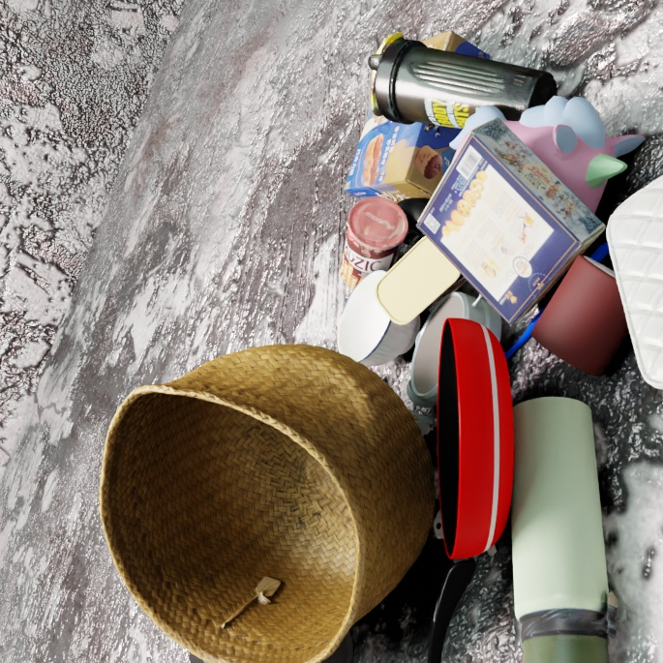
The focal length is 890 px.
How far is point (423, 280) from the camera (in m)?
0.947
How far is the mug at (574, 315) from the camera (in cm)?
79.8
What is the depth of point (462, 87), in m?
0.954
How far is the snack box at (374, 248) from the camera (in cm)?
109.3
